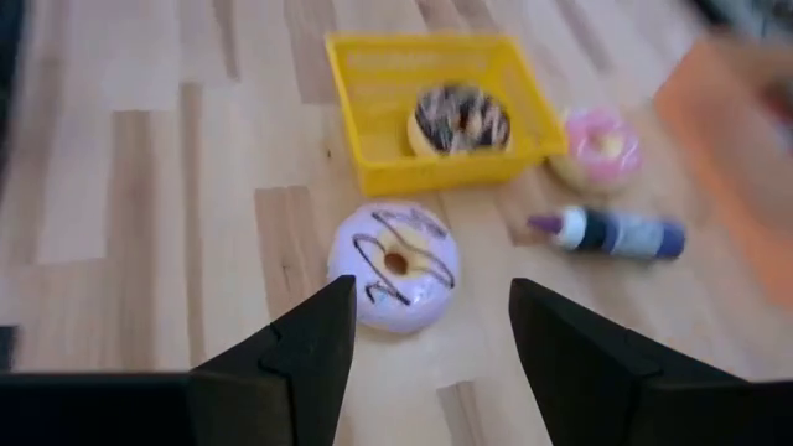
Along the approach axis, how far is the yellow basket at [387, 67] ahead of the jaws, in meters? 0.237 m.
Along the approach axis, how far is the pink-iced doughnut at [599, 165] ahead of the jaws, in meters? 0.220 m.
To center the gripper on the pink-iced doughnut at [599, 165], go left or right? Right.
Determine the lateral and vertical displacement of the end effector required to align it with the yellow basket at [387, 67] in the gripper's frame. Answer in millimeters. 18 mm to the left / 61 mm up.
